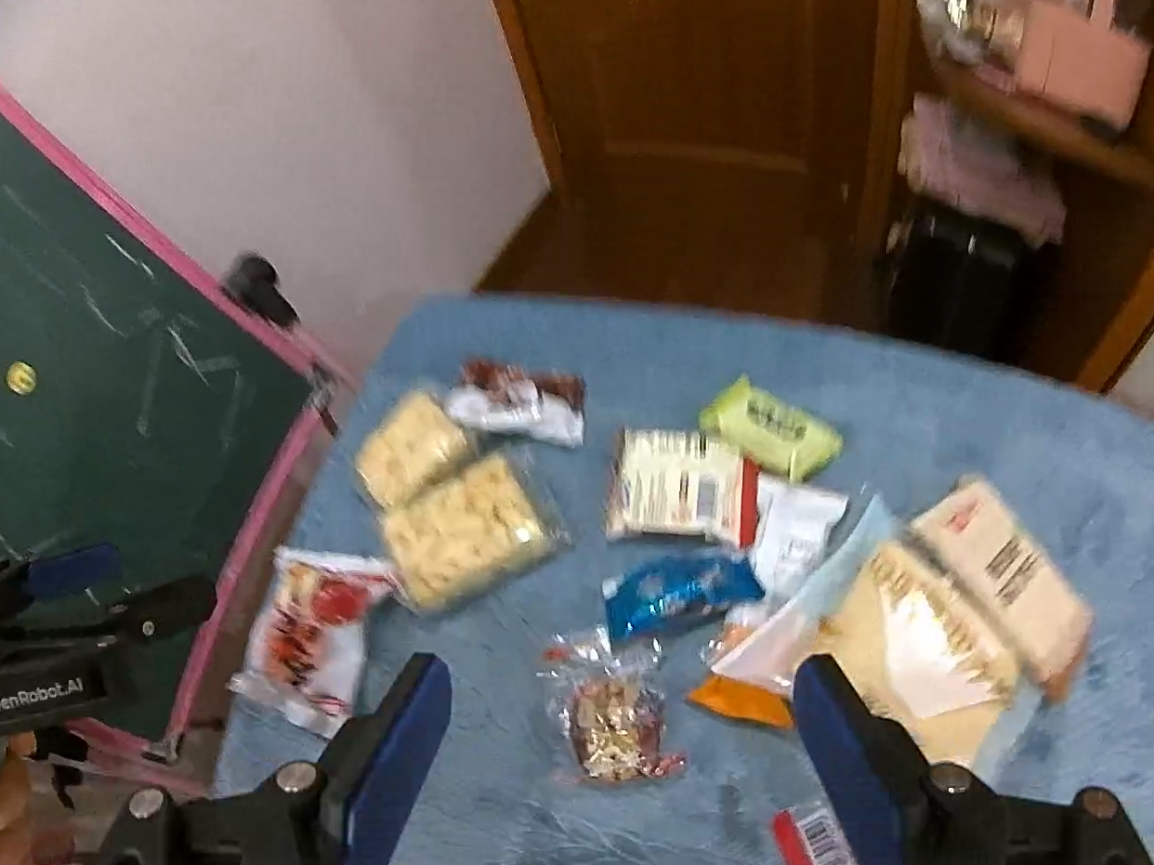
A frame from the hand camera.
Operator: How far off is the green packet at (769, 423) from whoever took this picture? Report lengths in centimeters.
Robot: 31.4 centimeters
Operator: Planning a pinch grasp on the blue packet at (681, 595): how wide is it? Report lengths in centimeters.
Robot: 3.9 centimeters
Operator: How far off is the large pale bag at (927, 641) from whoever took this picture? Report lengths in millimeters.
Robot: 233 millimeters
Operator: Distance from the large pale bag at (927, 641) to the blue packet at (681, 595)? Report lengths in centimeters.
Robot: 12.2 centimeters
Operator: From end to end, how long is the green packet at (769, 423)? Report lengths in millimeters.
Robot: 77 millimeters
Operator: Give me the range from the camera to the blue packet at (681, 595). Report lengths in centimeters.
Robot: 27.1 centimeters
